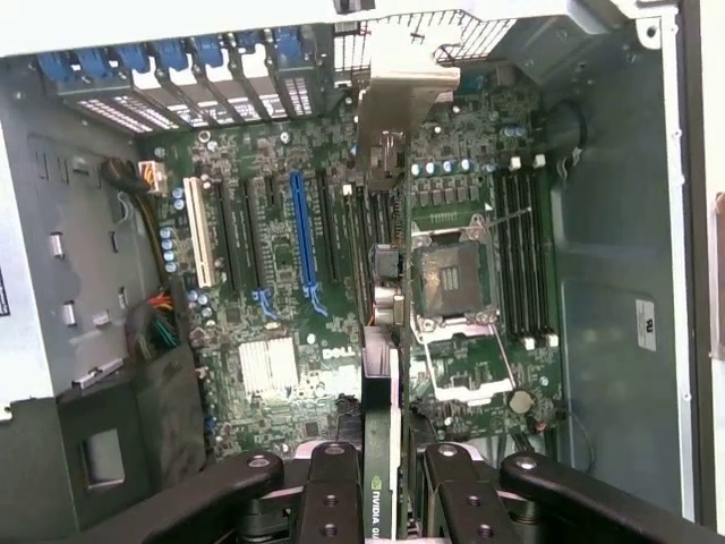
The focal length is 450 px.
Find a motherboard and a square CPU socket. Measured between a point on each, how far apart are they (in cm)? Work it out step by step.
Motherboard: pixel (273, 221), depth ≈ 36.3 cm
Square CPU socket: pixel (451, 288), depth ≈ 37.4 cm
Gap across the image ≈ 15.6 cm
Depth gap = 37.4 − 36.3 = 1.1 cm
Straight-line distance = √(gap across the image² + depth gap²) = √(15.6² + 1.1²) = 15.6 cm
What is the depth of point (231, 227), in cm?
36.1
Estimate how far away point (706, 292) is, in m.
0.229
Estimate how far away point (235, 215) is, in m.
0.361
